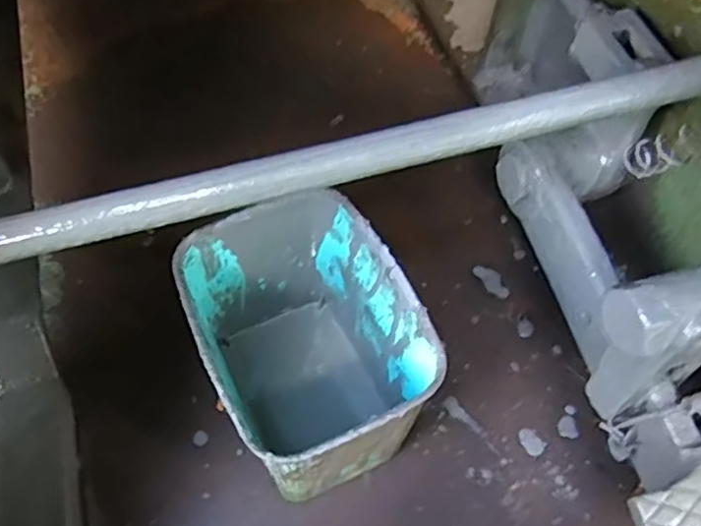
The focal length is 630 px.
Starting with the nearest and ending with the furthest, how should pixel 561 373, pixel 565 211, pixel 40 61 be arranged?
pixel 565 211 < pixel 561 373 < pixel 40 61

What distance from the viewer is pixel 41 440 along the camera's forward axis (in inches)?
17.32

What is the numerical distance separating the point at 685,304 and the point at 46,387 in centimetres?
41.7

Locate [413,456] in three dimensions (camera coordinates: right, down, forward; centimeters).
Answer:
(4.7, 14.5, 46.9)

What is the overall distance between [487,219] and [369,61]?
0.339 metres

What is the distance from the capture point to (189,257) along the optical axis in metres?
0.387

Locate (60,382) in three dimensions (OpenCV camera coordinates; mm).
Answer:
(-219, 90, 455)

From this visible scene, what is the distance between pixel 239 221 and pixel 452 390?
0.728 feet

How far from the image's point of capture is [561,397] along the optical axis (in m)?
0.500

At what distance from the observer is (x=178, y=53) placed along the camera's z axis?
0.734m

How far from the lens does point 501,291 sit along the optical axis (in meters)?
0.549

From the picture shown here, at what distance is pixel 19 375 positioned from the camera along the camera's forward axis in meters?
0.443

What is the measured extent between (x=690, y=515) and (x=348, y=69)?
0.634 meters

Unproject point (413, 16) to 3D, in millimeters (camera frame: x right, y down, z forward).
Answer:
(76, -302, 787)

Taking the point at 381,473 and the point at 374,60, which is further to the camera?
the point at 374,60

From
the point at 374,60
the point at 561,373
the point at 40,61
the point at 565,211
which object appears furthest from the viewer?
the point at 374,60

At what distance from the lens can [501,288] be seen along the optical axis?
55.1 centimetres

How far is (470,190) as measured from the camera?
1.877 feet

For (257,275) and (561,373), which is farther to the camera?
(561,373)

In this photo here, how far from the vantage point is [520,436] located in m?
0.481

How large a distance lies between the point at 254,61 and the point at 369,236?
18.53 inches

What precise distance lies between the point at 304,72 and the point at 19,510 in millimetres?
595

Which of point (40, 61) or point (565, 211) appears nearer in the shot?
point (565, 211)
